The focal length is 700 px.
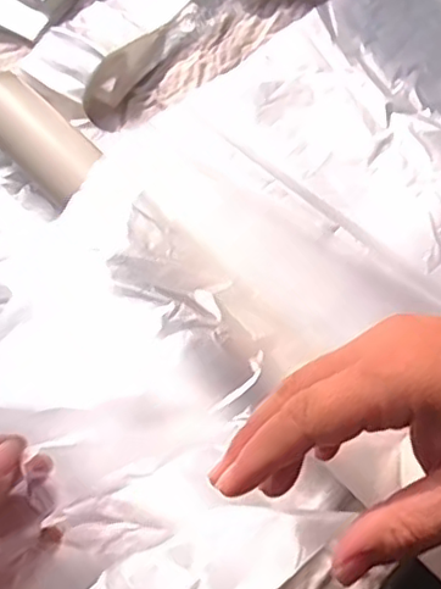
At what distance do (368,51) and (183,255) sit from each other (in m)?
0.196

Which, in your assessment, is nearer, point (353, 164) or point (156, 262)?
point (156, 262)

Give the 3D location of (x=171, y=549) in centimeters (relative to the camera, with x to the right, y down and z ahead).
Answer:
(-2.0, 10.5, 30.9)

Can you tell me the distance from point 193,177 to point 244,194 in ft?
0.101

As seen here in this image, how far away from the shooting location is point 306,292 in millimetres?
375

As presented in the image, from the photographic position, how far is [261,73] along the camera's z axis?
433 millimetres

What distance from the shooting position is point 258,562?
27.6 centimetres

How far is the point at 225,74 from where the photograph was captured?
441 mm

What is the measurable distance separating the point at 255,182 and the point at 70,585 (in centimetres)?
22.3

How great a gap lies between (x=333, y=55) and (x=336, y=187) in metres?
0.094

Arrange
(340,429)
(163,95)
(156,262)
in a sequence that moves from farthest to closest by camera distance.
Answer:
(163,95), (156,262), (340,429)

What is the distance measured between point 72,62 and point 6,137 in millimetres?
67

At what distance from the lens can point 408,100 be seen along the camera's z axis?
0.415 meters

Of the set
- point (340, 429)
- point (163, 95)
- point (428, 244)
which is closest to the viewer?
point (340, 429)

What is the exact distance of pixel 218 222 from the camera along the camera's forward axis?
39.2cm

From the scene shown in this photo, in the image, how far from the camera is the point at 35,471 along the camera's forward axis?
303 millimetres

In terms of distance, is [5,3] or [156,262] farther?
[5,3]

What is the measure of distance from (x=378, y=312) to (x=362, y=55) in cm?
17.3

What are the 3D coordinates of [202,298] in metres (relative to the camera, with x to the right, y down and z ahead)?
(-0.008, 0.001, 0.328)

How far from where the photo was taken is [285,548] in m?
0.273

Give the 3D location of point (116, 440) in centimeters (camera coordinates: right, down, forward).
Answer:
(-5.2, 7.3, 36.9)

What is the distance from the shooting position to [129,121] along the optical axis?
43.6cm

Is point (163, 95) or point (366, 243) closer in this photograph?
point (366, 243)
